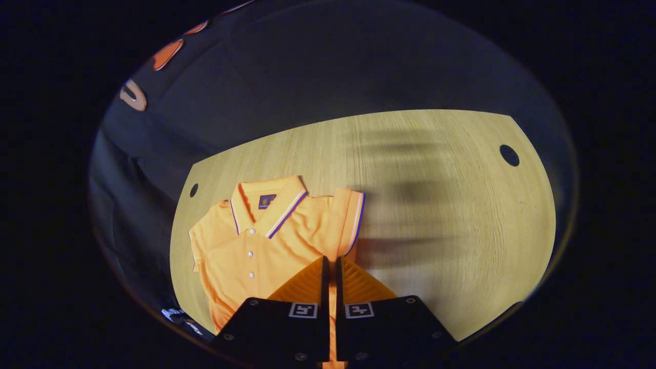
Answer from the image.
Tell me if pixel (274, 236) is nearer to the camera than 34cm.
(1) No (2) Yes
(2)
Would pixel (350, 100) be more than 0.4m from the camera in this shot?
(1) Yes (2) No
(2)
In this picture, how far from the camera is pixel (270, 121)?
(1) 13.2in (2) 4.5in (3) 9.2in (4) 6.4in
(1)
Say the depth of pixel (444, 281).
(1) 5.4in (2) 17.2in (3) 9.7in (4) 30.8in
(1)
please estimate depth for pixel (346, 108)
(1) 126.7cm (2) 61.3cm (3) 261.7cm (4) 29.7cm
(4)
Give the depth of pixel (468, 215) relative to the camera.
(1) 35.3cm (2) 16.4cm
(2)
